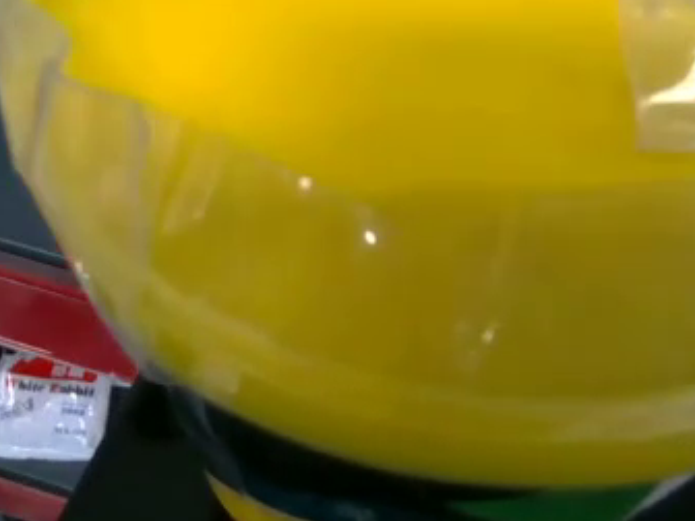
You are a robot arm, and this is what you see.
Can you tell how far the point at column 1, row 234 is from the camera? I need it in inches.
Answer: 11.3
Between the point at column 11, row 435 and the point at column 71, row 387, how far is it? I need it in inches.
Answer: 2.8
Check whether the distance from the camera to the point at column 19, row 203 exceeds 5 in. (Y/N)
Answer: Y
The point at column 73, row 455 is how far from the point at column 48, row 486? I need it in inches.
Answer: 1.4
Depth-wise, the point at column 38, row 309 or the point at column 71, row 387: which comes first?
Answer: point at column 38, row 309
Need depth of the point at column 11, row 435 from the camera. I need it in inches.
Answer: 25.0
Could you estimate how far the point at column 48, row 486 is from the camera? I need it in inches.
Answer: 24.7
